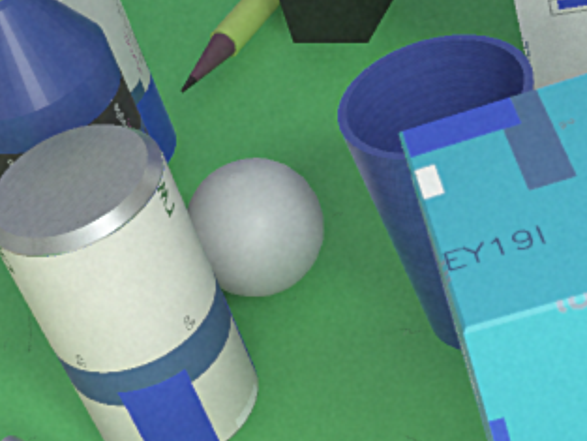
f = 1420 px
The marker near (239, 25) and the ball near (257, 226) differ in depth, and the closer of them is the ball.
The range from the camera to the can near (124, 293) is 47.6 centimetres.
The real-world distance between pixel (364, 171) and the ball near (257, 226) is approximately 7.9 centimetres.
The depth of pixel (364, 171) is 49.0 centimetres.
